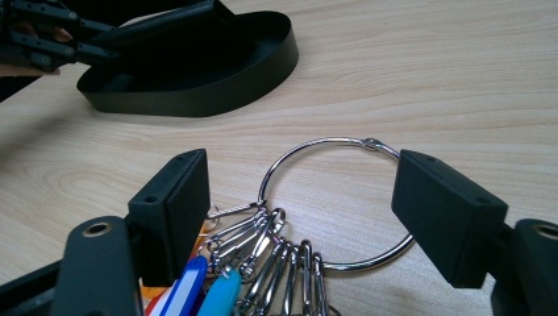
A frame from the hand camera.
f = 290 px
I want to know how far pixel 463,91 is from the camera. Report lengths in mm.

186 millimeters.

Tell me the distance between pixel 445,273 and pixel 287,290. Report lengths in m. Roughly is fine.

Best guess: 0.07 meters.

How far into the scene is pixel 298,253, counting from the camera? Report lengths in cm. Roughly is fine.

Around 13 centimeters.

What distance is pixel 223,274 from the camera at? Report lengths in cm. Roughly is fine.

Somewhere near 13 centimeters.

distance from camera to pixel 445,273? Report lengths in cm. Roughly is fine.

It's 8 centimeters away.

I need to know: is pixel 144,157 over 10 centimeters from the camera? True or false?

true

